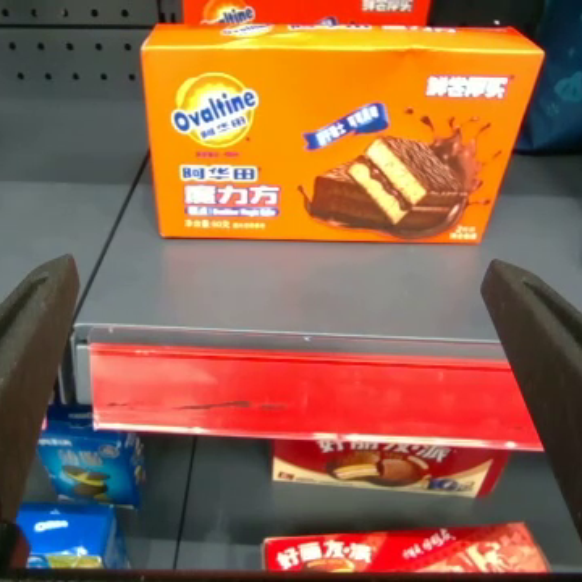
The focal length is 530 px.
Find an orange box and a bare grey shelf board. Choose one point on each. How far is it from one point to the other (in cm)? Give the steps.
Orange box: at (333, 130), depth ~ 26.0 cm
Bare grey shelf board: at (246, 508), depth ~ 62.8 cm
Difference in the image plane ~ 34.2 cm
Depth difference = 62.8 - 26.0 = 36.8 cm
Distance = sqrt(difference in the image plane**2 + depth difference**2) = sqrt(34.2**2 + 36.8**2) = 50.2 cm
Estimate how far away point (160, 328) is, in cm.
24.0
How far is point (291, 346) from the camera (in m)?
0.240
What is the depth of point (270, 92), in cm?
24.6
